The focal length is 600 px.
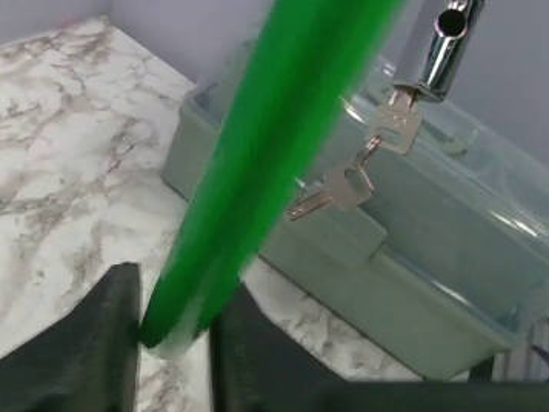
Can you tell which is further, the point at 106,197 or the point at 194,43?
the point at 194,43

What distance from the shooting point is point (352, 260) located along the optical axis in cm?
61.6

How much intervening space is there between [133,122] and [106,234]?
0.213 meters

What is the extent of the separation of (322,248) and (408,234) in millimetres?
85

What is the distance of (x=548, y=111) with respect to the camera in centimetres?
79.0

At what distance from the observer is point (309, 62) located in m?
0.069

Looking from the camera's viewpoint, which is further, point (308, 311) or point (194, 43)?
point (194, 43)

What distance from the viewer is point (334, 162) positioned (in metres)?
0.615

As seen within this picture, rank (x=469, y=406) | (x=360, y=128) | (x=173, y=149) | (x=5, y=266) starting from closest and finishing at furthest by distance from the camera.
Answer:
(x=469, y=406) < (x=5, y=266) < (x=360, y=128) < (x=173, y=149)

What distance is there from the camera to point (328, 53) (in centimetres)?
6.8

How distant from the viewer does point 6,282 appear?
50.9 cm

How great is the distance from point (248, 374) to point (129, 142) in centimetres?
68.7

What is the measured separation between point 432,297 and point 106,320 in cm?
55.0

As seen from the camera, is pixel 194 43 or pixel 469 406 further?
pixel 194 43

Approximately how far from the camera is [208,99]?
650 millimetres

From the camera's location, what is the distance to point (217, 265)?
96mm

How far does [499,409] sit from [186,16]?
0.946 meters

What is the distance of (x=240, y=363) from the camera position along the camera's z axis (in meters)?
0.086

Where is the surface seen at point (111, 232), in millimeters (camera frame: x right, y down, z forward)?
(-170, 28, 614)

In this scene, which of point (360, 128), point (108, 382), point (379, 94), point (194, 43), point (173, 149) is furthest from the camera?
point (194, 43)

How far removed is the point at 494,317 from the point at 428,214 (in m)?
0.124

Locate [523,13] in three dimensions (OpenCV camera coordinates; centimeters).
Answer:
(29.5, -23.1, 75.4)

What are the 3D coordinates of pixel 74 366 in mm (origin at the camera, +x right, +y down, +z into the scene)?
(-28, 23, 82)
